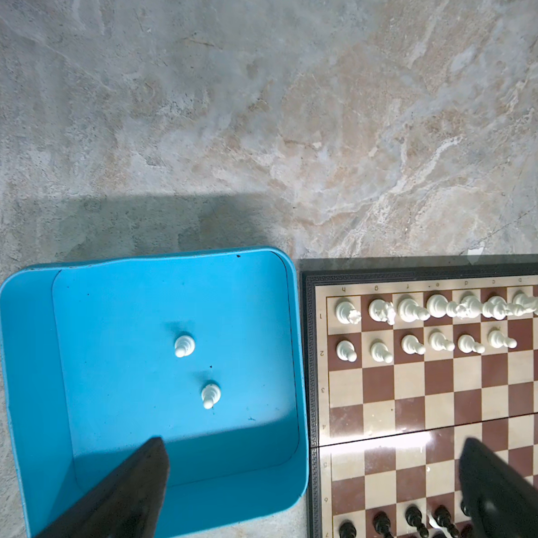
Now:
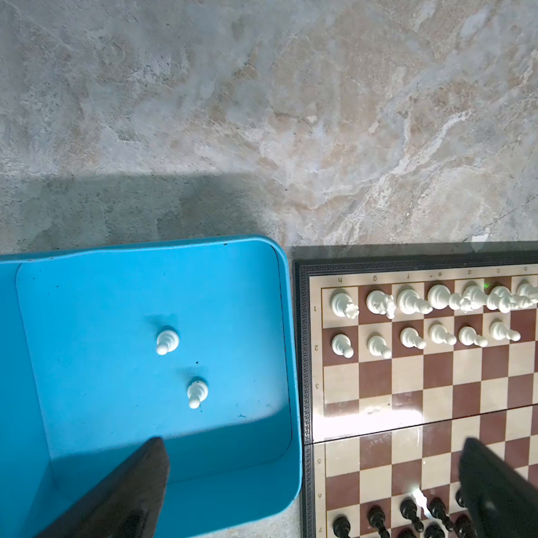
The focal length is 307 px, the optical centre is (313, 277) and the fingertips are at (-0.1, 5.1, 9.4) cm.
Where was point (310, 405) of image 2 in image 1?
[317, 409]
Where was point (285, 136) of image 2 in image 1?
[293, 160]
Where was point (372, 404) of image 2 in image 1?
[375, 409]
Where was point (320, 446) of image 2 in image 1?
[326, 449]
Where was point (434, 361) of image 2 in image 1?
[434, 368]
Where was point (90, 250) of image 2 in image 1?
[122, 258]
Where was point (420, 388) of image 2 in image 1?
[422, 394]
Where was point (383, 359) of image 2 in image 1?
[386, 365]
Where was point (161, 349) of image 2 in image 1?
[178, 352]
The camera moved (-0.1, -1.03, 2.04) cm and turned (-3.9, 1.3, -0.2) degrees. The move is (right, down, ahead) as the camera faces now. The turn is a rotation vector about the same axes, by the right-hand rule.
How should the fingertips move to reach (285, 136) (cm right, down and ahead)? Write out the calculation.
In image 1: (293, 160)
Lens distortion: small
Corrected for the turn = (293, 160) rotated by (3.9, -1.3, 0.2) degrees = (286, 135)
Parallax in x = 286 - 285 = 1 px, too small to triangulate
Depth ≈ 24.6 cm
Right of the camera ≈ -2.2 cm
Down from the camera ≈ -10.6 cm
Offset = (right, down, depth) - fingertips = (-2.2, -10.6, 24.6) - (-0.1, 5.1, 9.4) = (-2.1, -15.7, 15.2) cm
If I closed now, would that point be between the fingertips? no
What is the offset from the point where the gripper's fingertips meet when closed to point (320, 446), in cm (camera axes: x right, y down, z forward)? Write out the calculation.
In image 1: (326, 449)
Lens distortion: small
Corrected for the turn = (326, 449) rotated by (3.9, -1.3, 0.2) degrees = (318, 422)
Parallax in y = 422 - 446 = -24 px
Pixels from centre = 422 - 277 = 145 px
Depth = (focal length × move down - pixels from centre × move ahead) / parallax = (307 × (-1.03) - 145 × 2.04) / (-24) = (-316.21 - 295.8) / (-24) = -612.01 / (-24) = 25.5 cm
Right of the camera ≈ 0.7 cm
Down from the camera ≈ 13.1 cm
Offset = (right, down, depth) - fingertips = (0.7, 13.1, 25.5) - (-0.1, 5.1, 9.4) = (0.8, 8.0, 16.1) cm
If I closed now, would that point be between the fingertips? no
